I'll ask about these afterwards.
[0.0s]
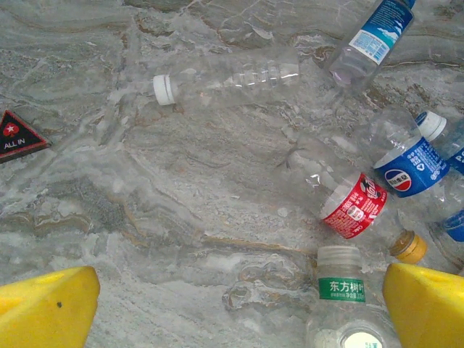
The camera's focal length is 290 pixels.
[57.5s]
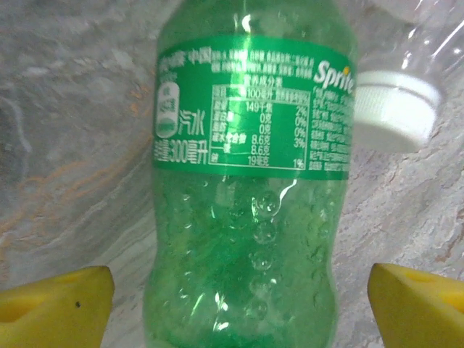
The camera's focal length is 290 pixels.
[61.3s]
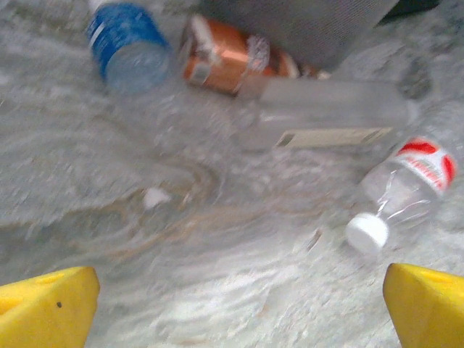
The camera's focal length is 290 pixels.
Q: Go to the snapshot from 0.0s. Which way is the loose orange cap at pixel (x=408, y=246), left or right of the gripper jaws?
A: Easy: right.
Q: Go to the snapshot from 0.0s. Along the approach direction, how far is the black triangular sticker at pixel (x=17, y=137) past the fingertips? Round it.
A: Looks like 8 inches.
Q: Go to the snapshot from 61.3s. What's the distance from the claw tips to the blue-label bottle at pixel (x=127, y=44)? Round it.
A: The blue-label bottle at pixel (x=127, y=44) is 8 inches away.
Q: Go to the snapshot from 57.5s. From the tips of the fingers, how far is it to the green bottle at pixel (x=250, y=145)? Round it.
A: I'd put it at 2 inches.
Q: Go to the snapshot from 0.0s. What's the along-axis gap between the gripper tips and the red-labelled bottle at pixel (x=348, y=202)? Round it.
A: Something like 6 inches.
